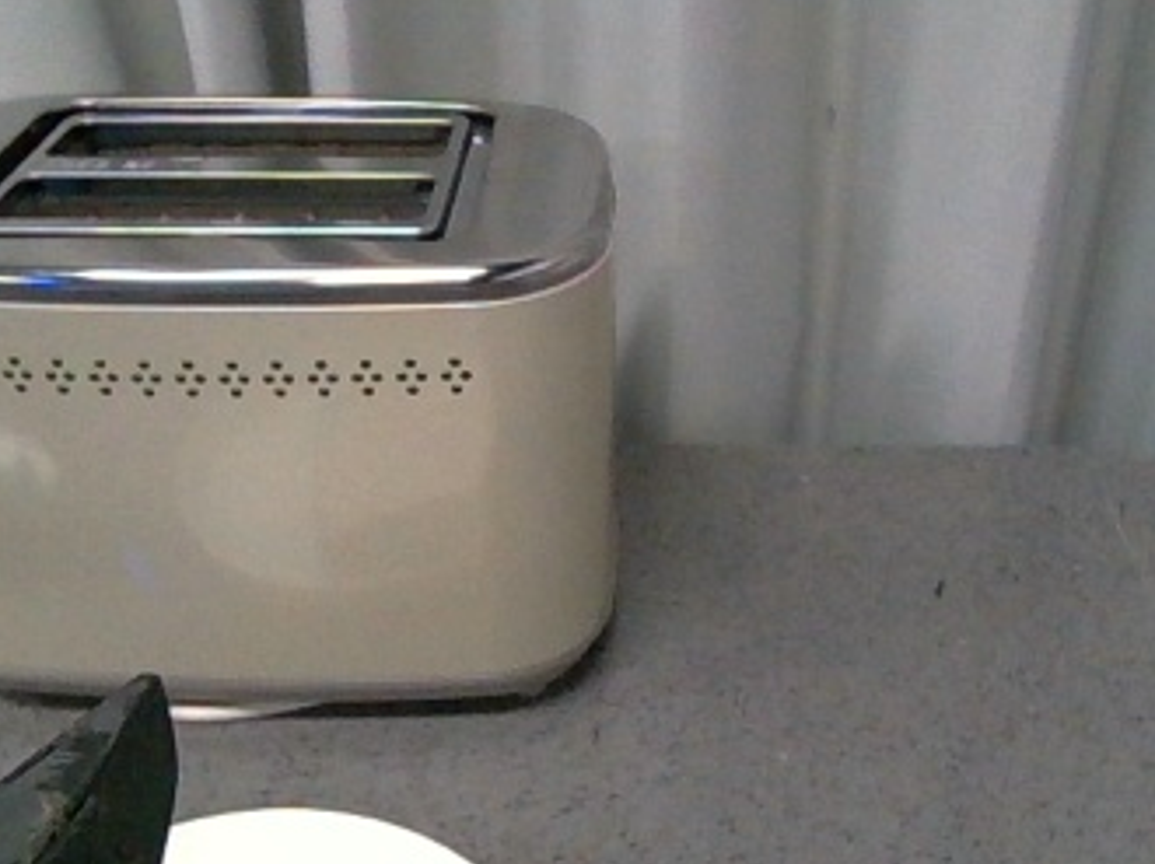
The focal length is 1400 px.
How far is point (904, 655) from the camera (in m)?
0.534
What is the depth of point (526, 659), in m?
0.490
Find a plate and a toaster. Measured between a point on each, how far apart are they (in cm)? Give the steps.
Plate: pixel (288, 855), depth ≈ 43.6 cm
Toaster: pixel (232, 383), depth ≈ 42.2 cm
Difference in the image plane ≈ 14.9 cm
Depth difference = 43.6 − 42.2 = 1.4 cm
Distance = √(difference in the image plane² + depth difference²) = √(14.9² + 1.4²) = 15.0 cm
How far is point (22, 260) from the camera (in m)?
0.412
